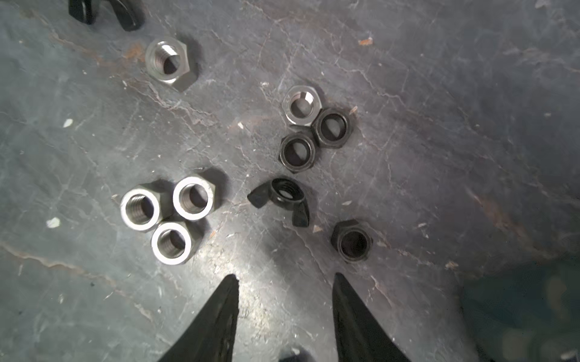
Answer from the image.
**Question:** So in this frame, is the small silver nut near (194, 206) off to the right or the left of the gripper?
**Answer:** Left

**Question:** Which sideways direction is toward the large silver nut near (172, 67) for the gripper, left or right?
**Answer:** Left

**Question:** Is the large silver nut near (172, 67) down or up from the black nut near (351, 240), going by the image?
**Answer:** Up

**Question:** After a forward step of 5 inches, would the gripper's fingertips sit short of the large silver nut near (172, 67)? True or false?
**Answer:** False

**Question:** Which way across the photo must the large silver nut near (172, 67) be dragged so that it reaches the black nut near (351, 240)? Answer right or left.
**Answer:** Right

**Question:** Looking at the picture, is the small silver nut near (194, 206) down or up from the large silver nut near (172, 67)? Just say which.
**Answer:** Down

